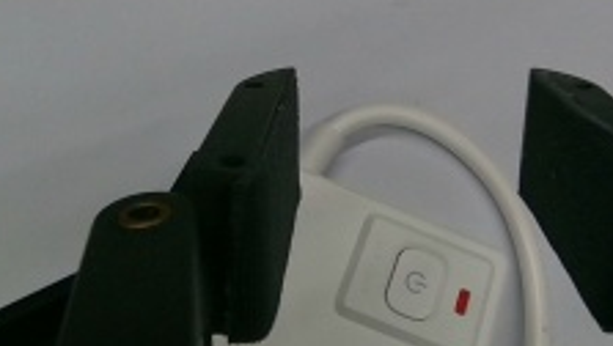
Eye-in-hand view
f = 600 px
Please compare the spot at 427,333 and the spot at 534,4 and say which is nearer to the camera. Answer: spot at 427,333
Need to know if the spot at 430,240 is further from the camera than the spot at 314,75. Answer: no
Work out how far the spot at 584,59 is from the camera's viewpoint. In mm, please. Digits only. Answer: 219
How far are the spot at 534,4 and the spot at 314,75 from each other (mm)? Digits only. Answer: 96
From the camera's point of view, is the spot at 350,4 more than 400 mm away? Answer: no
